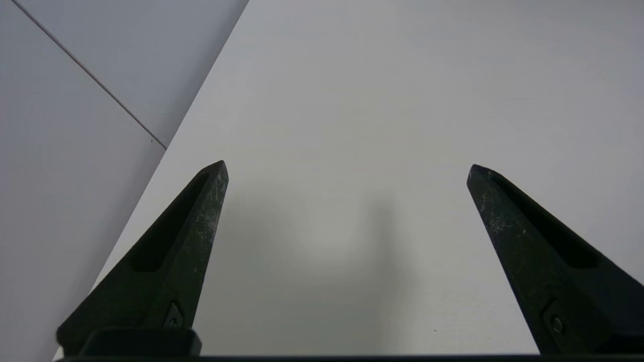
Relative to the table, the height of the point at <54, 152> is seven centimetres.
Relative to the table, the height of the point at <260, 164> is zero centimetres.
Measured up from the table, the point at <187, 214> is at twelve centimetres.
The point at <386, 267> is zero centimetres above the table.
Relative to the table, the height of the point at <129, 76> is six centimetres.
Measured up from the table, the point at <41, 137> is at eight centimetres.
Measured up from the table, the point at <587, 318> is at twelve centimetres.
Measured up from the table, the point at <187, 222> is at twelve centimetres.
